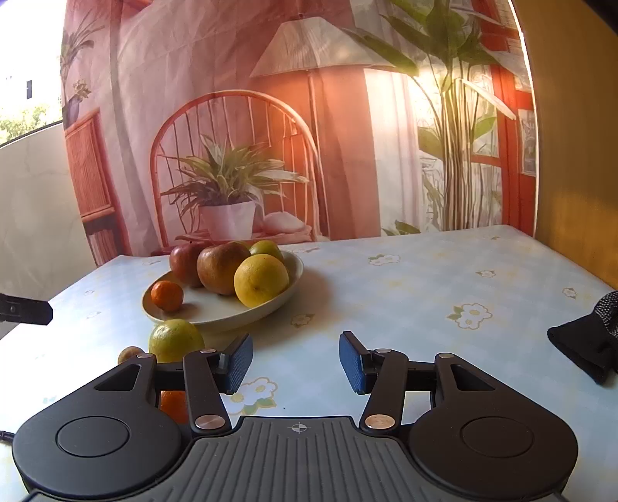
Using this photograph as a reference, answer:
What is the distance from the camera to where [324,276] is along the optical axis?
358mm

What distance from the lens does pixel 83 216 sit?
704mm

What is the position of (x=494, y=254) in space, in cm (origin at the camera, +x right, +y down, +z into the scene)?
(28.8, -2.1, 34.5)

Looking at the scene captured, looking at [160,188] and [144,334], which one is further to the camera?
[160,188]

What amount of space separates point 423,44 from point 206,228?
2.103ft

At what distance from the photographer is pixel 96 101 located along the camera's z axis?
0.545 m

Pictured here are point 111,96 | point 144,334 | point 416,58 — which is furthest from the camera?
point 111,96

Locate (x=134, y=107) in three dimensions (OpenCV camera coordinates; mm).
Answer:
(-397, -398, 549)

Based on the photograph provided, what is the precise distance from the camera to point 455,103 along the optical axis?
1.463ft

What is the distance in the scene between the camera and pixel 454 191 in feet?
1.726

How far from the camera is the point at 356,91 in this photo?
478 mm

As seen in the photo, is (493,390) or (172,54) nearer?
(493,390)

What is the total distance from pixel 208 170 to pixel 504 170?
0.654m

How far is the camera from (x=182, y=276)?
35.6 cm

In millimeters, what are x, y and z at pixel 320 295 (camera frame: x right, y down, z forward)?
(27, 29, 318)

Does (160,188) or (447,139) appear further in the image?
(160,188)

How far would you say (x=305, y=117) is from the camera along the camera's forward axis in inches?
20.34

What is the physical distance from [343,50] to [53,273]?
116.0 centimetres

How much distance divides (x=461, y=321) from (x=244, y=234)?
0.507 metres

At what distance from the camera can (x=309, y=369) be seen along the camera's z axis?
21.3 cm

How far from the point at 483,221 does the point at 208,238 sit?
2.084 feet

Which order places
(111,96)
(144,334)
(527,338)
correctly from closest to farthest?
(527,338), (144,334), (111,96)

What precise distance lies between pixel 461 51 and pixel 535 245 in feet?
1.361
